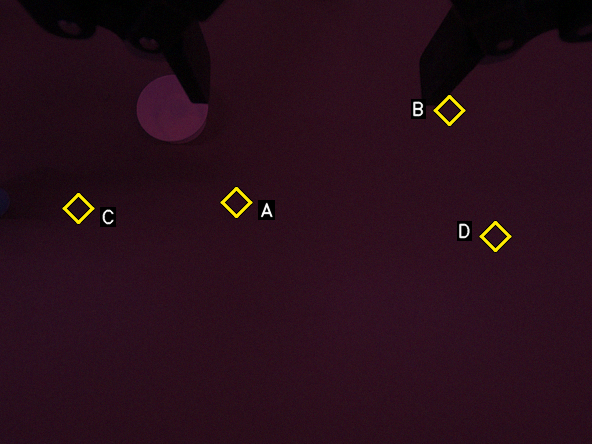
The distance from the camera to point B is 66.5 centimeters.
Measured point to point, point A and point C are 26.9 centimeters apart.
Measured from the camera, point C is 60.7 centimeters away.
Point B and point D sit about 24.4 centimeters from each other.
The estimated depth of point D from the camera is 63.0 centimeters.
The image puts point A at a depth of 62.0 centimeters.
